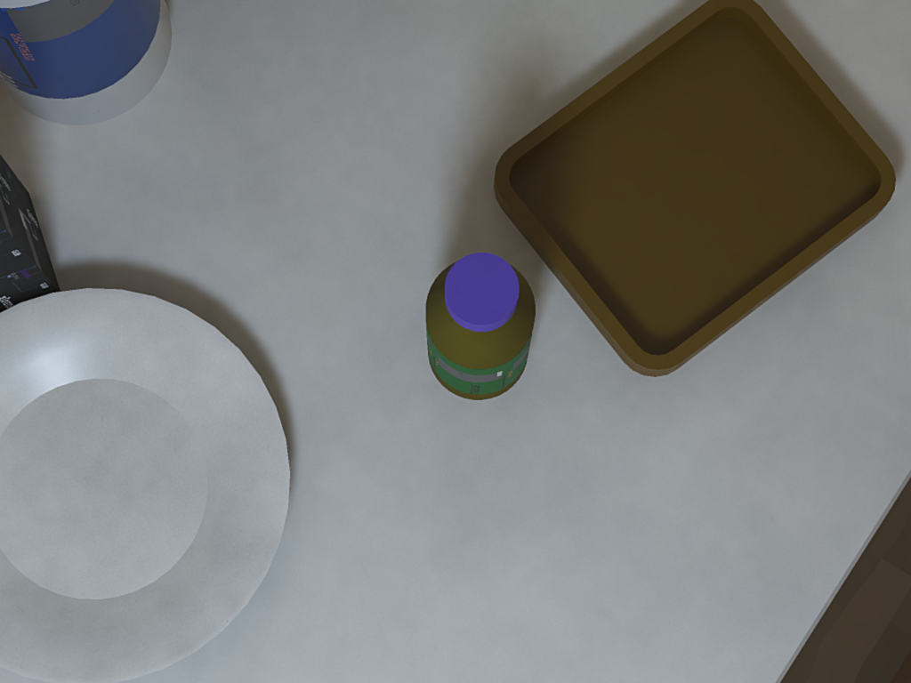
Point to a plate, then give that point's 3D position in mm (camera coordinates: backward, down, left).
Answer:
(128, 485), at (-942, 65, 148)

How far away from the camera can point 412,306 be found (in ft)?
3.158

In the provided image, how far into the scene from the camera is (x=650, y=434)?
95.1 cm

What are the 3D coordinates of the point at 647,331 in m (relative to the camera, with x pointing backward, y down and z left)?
(-0.957, -0.005, -0.088)

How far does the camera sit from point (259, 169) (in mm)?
975

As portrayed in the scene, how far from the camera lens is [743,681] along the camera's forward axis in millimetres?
928

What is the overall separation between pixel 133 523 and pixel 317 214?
0.166m

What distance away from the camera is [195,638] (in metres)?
0.912

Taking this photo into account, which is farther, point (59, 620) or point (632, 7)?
point (632, 7)

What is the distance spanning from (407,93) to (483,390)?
0.153m

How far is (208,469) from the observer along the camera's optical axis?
94.3cm

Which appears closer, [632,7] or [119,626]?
[119,626]

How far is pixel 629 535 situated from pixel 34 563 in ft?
0.882

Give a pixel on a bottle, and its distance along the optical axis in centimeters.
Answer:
(479,326), 83.3 centimeters

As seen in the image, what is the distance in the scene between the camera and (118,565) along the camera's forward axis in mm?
934

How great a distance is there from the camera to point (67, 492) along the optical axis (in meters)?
0.941

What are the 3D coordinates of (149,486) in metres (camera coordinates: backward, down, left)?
(-0.941, 0.066, 0.139)

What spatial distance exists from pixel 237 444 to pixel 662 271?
0.212 m
